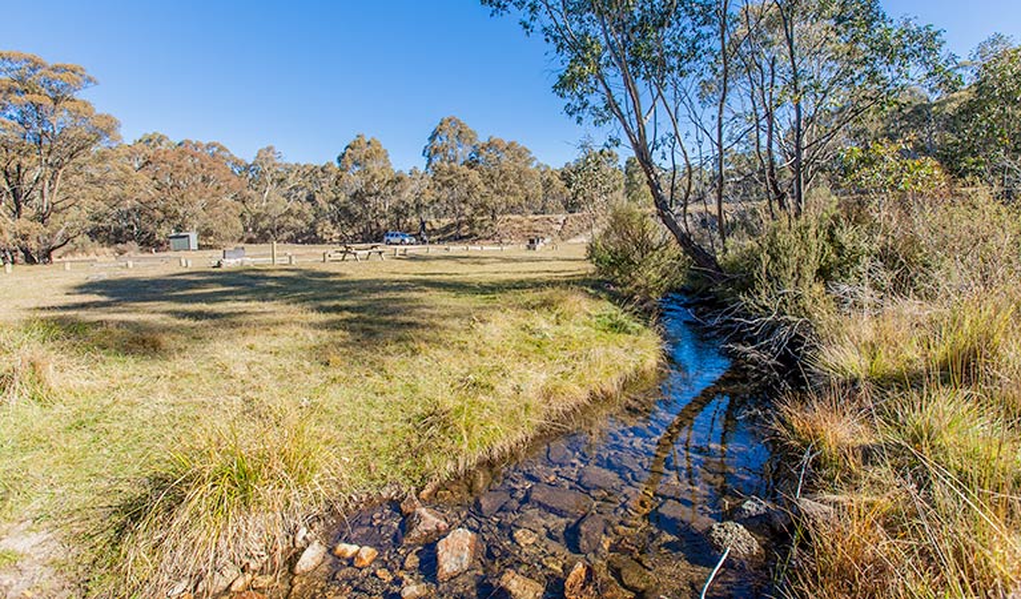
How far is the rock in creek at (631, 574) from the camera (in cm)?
288.1
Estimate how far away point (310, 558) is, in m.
2.94
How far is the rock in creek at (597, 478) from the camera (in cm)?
404.3
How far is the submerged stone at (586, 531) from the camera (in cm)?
327.5
